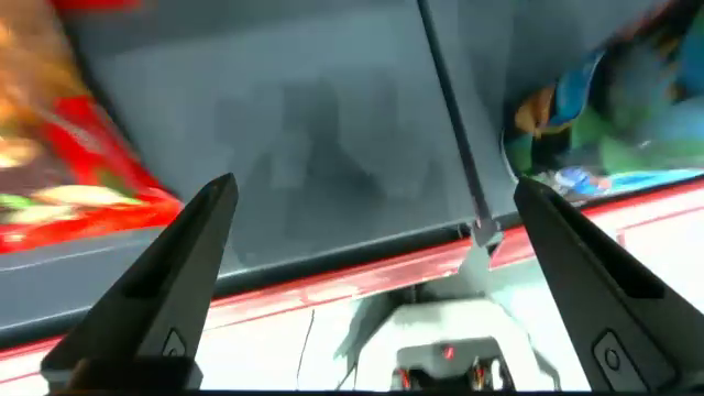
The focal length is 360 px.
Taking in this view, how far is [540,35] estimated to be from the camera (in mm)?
215

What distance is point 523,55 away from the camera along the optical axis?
0.698ft

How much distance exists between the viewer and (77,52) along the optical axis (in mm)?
198

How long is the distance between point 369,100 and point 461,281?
993 mm

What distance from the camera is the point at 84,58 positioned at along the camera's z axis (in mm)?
198

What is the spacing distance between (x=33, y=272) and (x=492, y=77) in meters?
0.270

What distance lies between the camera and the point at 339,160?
0.198m

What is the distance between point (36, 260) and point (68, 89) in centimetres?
8.9

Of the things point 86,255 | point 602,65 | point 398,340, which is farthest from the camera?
point 398,340

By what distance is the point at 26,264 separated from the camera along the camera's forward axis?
0.596ft

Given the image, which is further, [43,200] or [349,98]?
[349,98]

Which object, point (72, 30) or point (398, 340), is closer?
point (72, 30)

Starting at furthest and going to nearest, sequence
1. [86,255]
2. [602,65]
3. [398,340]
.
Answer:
[398,340], [86,255], [602,65]

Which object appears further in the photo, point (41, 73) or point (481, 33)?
point (481, 33)

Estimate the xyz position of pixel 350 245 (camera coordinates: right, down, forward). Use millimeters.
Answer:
(0, 21, 191)

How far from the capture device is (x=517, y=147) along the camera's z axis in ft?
0.621

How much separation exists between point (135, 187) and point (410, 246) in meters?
0.145

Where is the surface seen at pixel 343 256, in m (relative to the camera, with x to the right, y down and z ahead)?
(-0.004, 0.028, 0.195)

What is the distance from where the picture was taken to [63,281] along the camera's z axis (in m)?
0.181

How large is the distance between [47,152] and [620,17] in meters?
0.319

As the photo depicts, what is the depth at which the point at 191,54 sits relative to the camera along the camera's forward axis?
0.203m

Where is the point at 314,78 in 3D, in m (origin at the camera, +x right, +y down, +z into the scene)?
(-0.021, -0.073, 0.204)

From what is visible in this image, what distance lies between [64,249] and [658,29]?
265 mm
